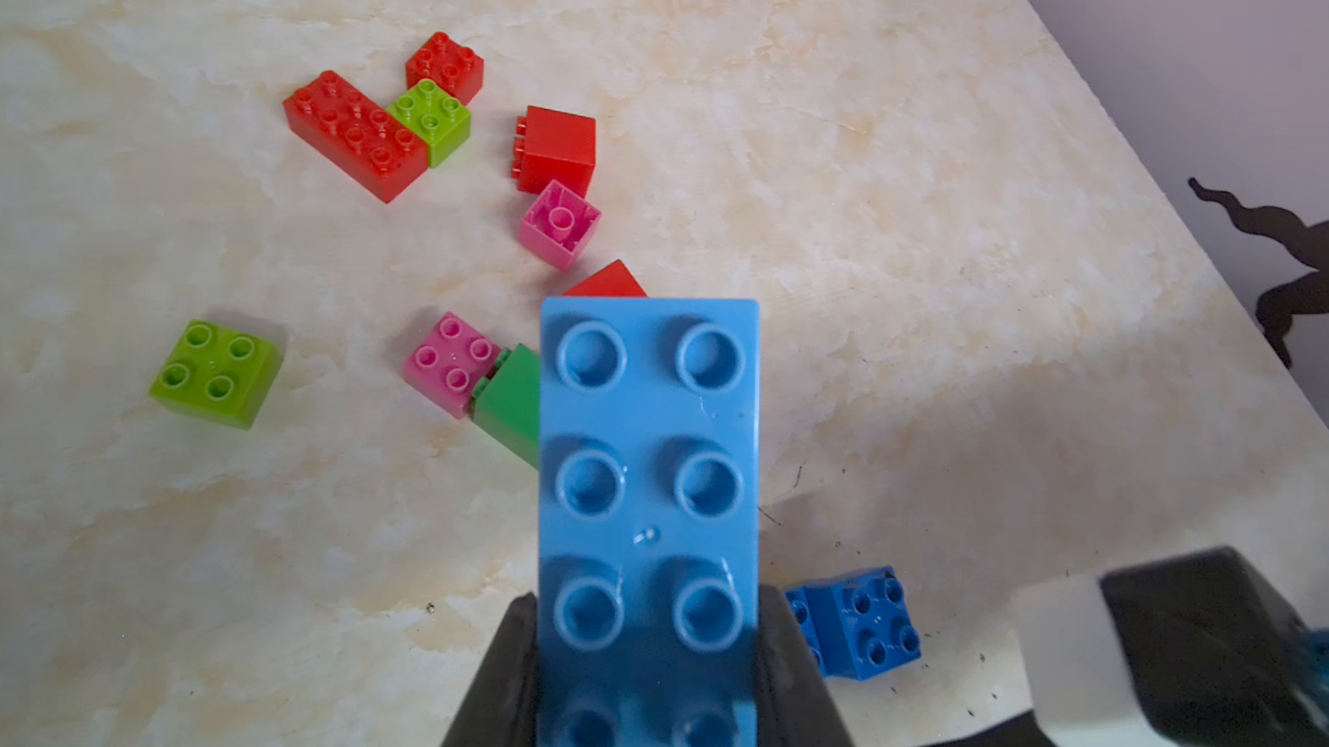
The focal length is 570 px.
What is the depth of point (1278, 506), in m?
0.401
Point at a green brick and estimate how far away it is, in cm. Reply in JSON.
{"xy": [216, 378], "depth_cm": 22.0}
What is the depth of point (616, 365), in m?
0.080
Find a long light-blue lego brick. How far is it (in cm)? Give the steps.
Position in the image: (650, 367)
Endpoints: (539, 535), (757, 537)
Size in pixels = sqrt((757 - 539)^2 + (537 - 535)^2) = 218 px
True size: about 3.1 cm
Depth = focal length * true size / size in pixels = 570 * 3.1 / 218 = 8.1 cm
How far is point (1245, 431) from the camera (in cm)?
42.3
